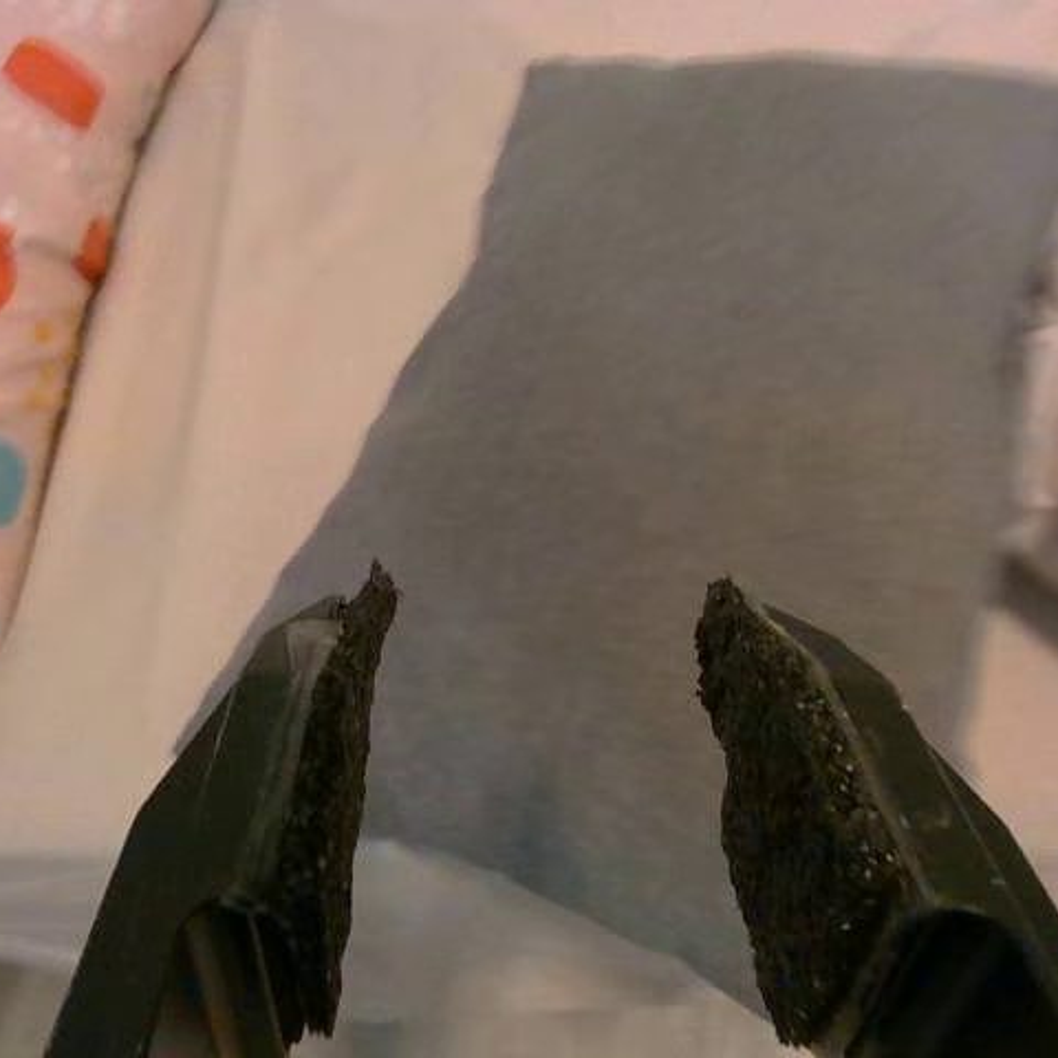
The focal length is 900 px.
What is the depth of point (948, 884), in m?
0.066
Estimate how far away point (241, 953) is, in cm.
6.9
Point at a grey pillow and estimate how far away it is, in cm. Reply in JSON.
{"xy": [719, 353], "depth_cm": 29.1}
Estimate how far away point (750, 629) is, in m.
0.102
